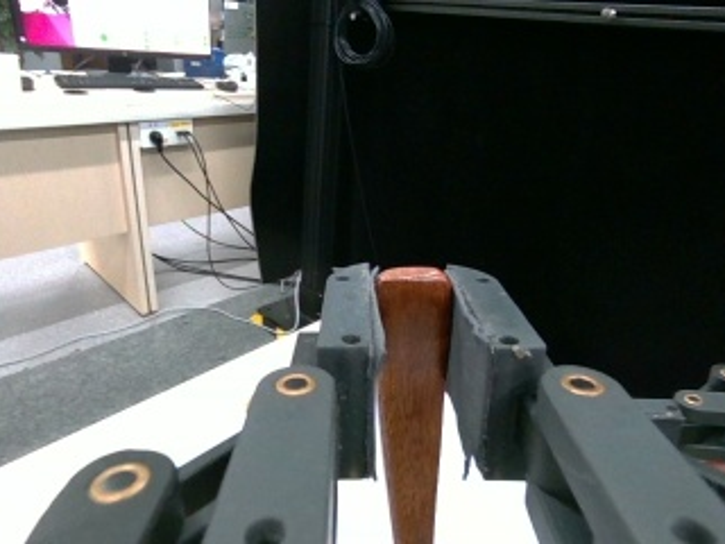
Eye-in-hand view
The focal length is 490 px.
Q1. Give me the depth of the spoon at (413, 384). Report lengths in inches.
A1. Maybe 3.9in.

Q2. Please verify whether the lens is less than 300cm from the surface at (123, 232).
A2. Yes

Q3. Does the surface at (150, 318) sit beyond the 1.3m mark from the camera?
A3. Yes

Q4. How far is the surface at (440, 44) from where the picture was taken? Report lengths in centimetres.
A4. 122.3cm.

